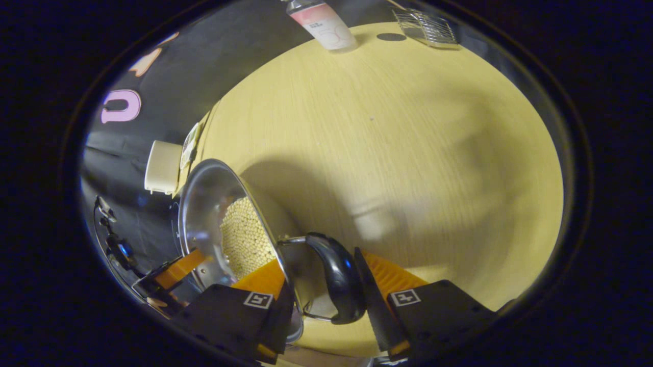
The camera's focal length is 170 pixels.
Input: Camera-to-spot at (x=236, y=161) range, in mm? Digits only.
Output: 245
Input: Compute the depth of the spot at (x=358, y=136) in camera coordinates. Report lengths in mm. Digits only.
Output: 152
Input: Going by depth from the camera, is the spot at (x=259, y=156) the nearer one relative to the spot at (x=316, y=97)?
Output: no
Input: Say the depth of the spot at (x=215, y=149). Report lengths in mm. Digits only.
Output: 305
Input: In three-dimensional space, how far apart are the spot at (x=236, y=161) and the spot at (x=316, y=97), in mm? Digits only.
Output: 173
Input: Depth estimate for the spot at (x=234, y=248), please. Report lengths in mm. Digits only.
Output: 215
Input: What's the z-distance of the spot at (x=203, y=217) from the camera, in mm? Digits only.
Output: 223
